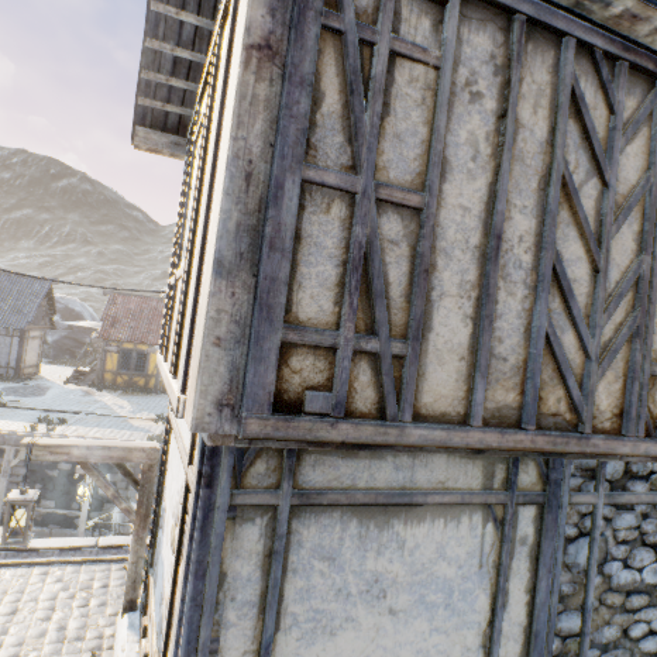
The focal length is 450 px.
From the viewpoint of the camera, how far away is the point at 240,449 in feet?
9.84

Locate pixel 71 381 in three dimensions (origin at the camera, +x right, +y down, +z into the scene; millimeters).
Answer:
(-15424, 3159, 26000)

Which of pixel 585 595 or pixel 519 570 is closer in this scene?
pixel 519 570

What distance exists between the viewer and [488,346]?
300 centimetres

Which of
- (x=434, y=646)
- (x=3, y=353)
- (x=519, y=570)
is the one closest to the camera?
(x=434, y=646)

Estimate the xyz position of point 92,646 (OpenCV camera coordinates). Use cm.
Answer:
(-325, 435, 607)

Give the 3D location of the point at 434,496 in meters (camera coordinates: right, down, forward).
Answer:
(0.81, 1.30, 3.59)

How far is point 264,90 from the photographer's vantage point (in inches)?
96.1

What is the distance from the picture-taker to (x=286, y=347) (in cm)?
250

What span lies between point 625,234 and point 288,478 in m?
3.06

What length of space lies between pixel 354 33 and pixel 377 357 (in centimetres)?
188

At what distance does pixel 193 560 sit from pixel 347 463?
1209 mm

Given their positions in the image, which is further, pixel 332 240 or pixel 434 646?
pixel 434 646

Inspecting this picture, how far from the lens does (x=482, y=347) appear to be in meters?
2.98

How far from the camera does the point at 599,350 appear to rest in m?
3.45

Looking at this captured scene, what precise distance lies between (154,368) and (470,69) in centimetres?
2673

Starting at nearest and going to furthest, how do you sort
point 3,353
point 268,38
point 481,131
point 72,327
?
point 268,38 < point 481,131 < point 3,353 < point 72,327

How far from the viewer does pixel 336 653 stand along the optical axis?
333cm

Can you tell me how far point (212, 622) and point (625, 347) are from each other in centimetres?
351

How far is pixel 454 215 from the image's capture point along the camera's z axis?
2.91 m

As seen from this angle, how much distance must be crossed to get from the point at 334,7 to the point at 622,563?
17.1ft

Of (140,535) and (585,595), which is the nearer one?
(585,595)

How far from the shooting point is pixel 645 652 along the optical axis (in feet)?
15.2
